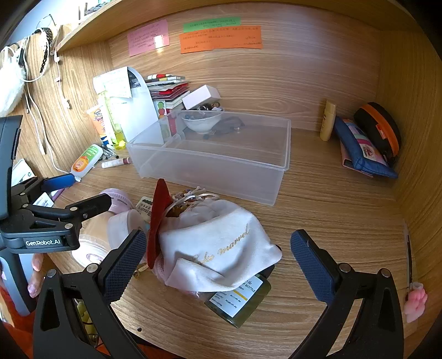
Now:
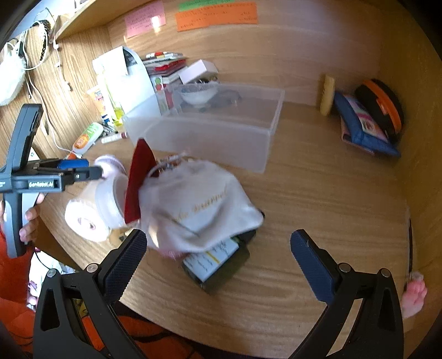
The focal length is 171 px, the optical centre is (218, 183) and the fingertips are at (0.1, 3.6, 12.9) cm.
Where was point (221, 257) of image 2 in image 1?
[247, 294]
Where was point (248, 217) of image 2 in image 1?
[269, 254]
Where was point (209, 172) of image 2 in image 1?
[230, 212]
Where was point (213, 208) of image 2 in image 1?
[237, 248]
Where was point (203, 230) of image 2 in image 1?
[228, 270]
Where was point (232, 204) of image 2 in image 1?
[255, 244]
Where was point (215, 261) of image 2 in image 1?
[243, 298]
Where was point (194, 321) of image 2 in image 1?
[220, 351]
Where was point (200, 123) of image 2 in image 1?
[209, 157]
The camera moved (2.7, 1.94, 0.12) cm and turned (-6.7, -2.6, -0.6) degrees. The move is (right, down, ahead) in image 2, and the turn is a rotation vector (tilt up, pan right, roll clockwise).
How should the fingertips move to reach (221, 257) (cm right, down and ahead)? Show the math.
Same point in image 1: (247, 294)
Lens distortion: too large to triangulate
Depth by eye ≈ 12.6 cm
Right of the camera ≈ 0.2 cm
Down from the camera ≈ 5.9 cm
From the fingertips = (right, down, depth) − fingertips = (0.2, 5.9, 12.6) − (0.1, 3.6, 12.9) = (0.1, 2.3, -0.3) cm
Between the fingers? no
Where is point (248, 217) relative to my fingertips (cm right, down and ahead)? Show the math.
Same point in image 1: (269, 254)
Lens distortion: too large to triangulate
Depth by eye ≈ 14.5 cm
Right of the camera = (x − centre x) × depth / focal length = (248 − 218) × 14.5 / 171 = 2.5 cm
Down from the camera = (y − centre y) × depth / focal length = (217 − 183) × 14.5 / 171 = 2.9 cm
From the fingertips = (right, down, depth) − fingertips = (2.5, 2.9, 14.5) − (0.1, 3.6, 12.9) = (2.4, -0.7, 1.6) cm
Between the fingers? no
